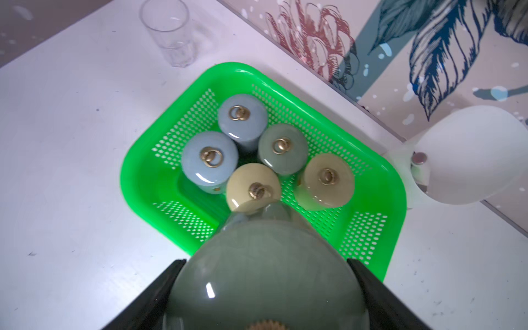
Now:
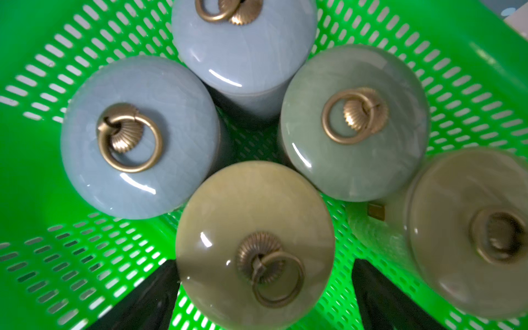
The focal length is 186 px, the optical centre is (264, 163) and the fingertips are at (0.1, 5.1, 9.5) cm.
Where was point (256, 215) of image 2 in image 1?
[254, 178]
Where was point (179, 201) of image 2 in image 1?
[227, 178]
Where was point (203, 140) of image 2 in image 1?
[234, 157]
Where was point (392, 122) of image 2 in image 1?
[294, 147]
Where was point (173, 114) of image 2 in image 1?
[224, 149]
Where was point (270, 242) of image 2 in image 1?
[258, 183]
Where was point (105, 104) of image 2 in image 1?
[201, 147]
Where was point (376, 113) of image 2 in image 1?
[287, 144]
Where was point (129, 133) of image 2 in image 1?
[211, 156]
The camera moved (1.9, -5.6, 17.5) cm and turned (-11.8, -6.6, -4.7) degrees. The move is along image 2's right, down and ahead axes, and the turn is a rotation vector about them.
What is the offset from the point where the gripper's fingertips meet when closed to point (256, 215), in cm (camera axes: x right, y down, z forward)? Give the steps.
In image 1: (254, 178)
Lens distortion: small
With the camera's turn undone = (254, 178) rotated by (11.8, 6.6, 4.7) degrees = (276, 140)
Disparity in y = 140 - 215 = -75 px
Pixels from centre = 140 - 163 = -23 px
Depth = (focal length × move down - pixels from centre × move ahead) / disparity = (186 × (-5.6) - (-23) × 17.5) / (-75) = (-1041.6 - (-402.5)) / (-75) = -639.1 / (-75) = 8.5 cm
Right of the camera ≈ -0.3 cm
Down from the camera ≈ 2.2 cm
From the fingertips = (right, down, depth) - fingertips = (-0.3, 2.2, 8.5) - (0.1, 5.1, 9.5) = (-0.4, -2.9, -1.0) cm
Between the fingers? no
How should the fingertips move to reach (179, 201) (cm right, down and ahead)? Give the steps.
In image 1: (227, 178)
Lens distortion: small
With the camera's turn undone = (227, 178) rotated by (11.8, 6.6, 4.7) degrees = (249, 137)
Disparity in x = 249 - 179 = 70 px
Pixels from centre = 249 - 264 = -15 px
Depth = (focal length × move right - pixels from centre × move ahead) / disparity = (186 × 1.9 - (-15) × 17.5) / 70 = (353.4 - (-262.5)) / 70 = 615.9 / 70 = 8.8 cm
Right of the camera = (x - centre x) × depth / focal length = (179 - 264) × 8.8 / 186 = -4.0 cm
Down from the camera = (y - centre y) × depth / focal length = (201 - 163) × 8.8 / 186 = 1.8 cm
From the fingertips = (right, down, depth) - fingertips = (-4.0, 1.8, 8.8) - (0.1, 5.1, 9.5) = (-4.1, -3.3, -0.7) cm
Between the fingers? no
